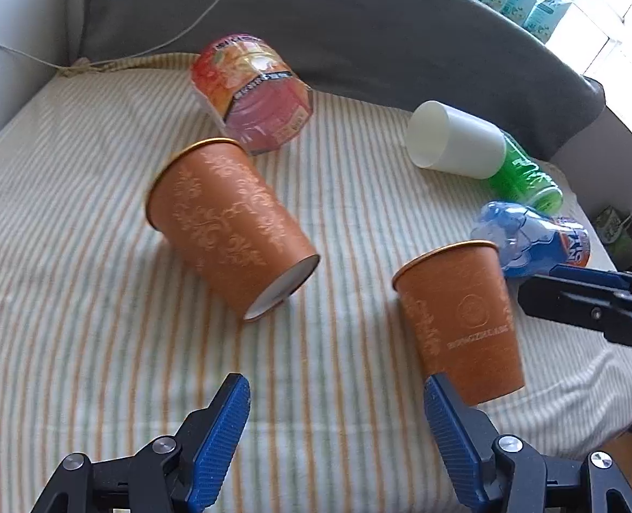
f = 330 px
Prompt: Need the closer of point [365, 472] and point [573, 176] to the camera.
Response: point [365, 472]

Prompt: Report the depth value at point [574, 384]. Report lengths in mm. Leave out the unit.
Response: 211

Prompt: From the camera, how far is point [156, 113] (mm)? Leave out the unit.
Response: 280

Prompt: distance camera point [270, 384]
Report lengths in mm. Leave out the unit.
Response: 164

